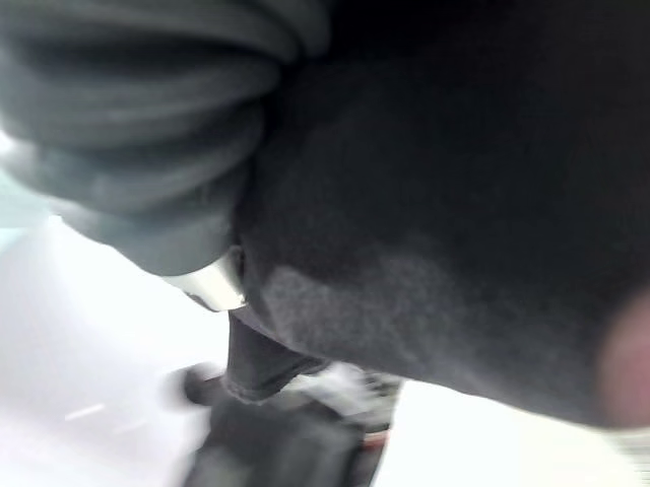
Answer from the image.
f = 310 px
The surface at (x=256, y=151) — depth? 0.074 m
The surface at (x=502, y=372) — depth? 0.060 m
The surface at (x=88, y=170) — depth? 0.061 m
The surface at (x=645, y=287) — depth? 0.042 m
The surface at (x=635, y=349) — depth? 0.056 m
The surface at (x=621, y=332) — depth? 0.051 m
